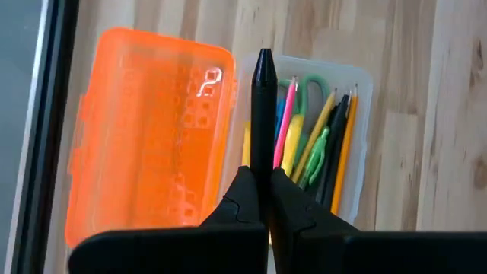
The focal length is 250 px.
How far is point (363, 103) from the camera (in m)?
0.274
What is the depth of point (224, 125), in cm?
26.9
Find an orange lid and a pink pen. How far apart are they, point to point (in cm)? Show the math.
Orange lid: at (148, 152), depth: about 26.9 cm
Pink pen: at (293, 86), depth: about 25.8 cm
Offset in the image plane: about 17.2 cm
Depth offset = 26.9 - 25.8 = 1.1 cm
Total distance = sqrt(offset in the image plane^2 + depth offset^2) = sqrt(17.2^2 + 1.1^2) = 17.2 cm
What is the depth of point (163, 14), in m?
0.285
